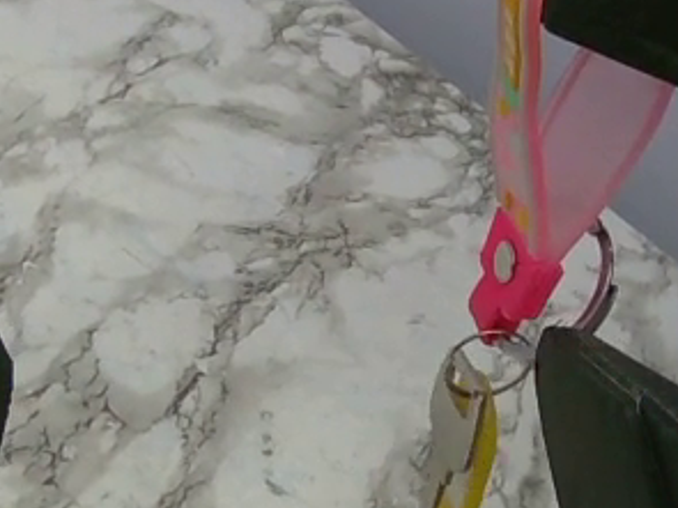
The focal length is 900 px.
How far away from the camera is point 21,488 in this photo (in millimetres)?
334

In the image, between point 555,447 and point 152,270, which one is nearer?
point 555,447

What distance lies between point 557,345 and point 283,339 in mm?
312

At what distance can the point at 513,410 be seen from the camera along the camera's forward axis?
48.3cm

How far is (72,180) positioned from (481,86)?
386mm

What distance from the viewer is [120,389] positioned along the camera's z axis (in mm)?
383

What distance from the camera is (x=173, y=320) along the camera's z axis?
0.422 metres

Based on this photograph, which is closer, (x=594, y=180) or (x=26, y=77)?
(x=594, y=180)

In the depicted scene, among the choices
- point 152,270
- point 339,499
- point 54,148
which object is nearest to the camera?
point 339,499

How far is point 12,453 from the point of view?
342 millimetres

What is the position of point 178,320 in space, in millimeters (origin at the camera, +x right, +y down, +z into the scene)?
(-76, 31, 423)

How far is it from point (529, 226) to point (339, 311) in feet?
1.075

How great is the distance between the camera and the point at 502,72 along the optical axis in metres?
0.136

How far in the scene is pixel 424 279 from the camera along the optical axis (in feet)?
1.724

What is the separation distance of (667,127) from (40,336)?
49.5 centimetres

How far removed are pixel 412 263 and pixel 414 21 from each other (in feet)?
0.974

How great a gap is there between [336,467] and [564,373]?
0.284 meters

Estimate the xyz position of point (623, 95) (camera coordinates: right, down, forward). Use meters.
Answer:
(0.044, -0.024, 0.139)

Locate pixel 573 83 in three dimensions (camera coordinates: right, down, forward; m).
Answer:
(0.036, -0.026, 0.139)

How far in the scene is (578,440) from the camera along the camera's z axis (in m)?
0.129

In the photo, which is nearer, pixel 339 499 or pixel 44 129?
pixel 339 499

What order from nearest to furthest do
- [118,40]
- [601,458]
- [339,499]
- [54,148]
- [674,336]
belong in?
[601,458] < [339,499] < [54,148] < [118,40] < [674,336]

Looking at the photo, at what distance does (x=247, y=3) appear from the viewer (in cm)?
65.8
